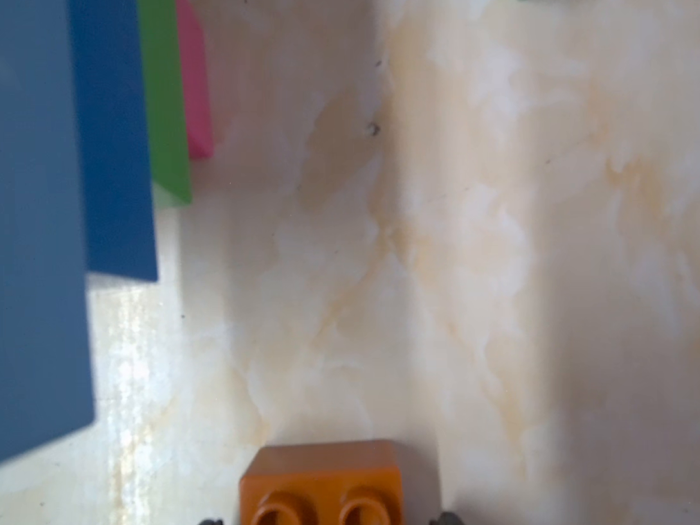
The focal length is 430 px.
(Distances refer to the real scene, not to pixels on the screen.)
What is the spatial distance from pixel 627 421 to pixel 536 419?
0.070 feet

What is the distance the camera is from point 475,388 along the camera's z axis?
103 mm

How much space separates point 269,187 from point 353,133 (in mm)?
24

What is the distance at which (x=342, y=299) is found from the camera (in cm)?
10.5

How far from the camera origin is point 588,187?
4.32 inches

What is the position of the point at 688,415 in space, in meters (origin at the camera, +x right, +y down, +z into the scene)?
(0.080, 0.034, 0.103)

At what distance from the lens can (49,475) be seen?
0.322 ft

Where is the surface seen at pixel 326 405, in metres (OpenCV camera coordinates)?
(-0.006, 0.032, 0.102)

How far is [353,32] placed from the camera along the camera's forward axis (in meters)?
0.113

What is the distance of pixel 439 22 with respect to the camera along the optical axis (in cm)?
11.4

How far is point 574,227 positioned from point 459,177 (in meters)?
0.030

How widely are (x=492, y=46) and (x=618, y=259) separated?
57 millimetres

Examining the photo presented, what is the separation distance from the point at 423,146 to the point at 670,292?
0.067 m

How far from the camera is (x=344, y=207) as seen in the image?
4.25 inches

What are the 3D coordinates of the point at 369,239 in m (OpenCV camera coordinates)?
(0.004, -0.005, 0.107)

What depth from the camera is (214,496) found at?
98mm

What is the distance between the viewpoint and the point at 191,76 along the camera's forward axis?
9.9 centimetres
